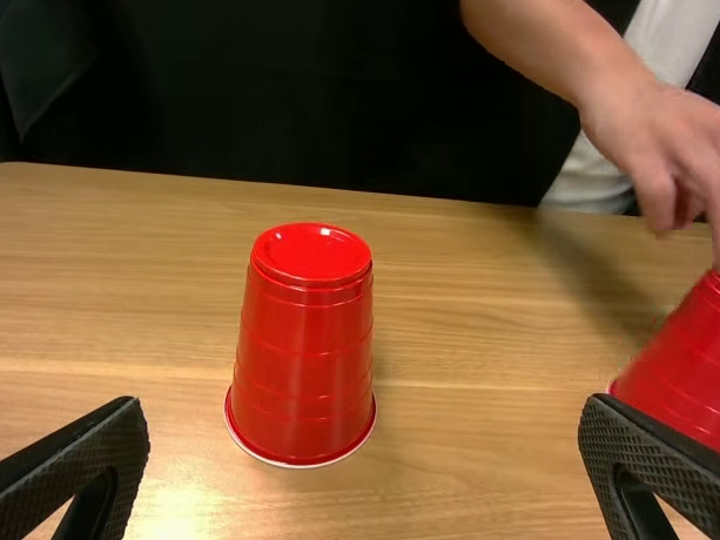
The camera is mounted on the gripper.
### Can you tell how far the spot at (504, 149) is from the camera?
(A) 183 millimetres
(B) 1204 millimetres
(C) 342 millimetres
(D) 642 millimetres
D

### How far do you reckon the spot at (187, 48) is from the spot at (606, 454)?
(A) 673 millimetres
(B) 1068 millimetres
A

### Which is at less depth: the spot at (606, 454) or the spot at (509, 456)?
(A) the spot at (606, 454)
(B) the spot at (509, 456)
A

### So how far is the spot at (224, 139) from the spot at (509, 456)?
(A) 991 millimetres
(B) 564 millimetres
B

### Find the depth of the spot at (187, 48).
(A) 884 millimetres
(B) 599 millimetres
(C) 406 millimetres
B

### Please estimate how far the spot at (504, 149) lies from the spot at (130, 346).
(A) 534 millimetres
(B) 250 millimetres
A

### How far is the spot at (224, 139) from me, looking through this camera?
(A) 1272 millimetres
(B) 2453 millimetres
(C) 659 millimetres
C

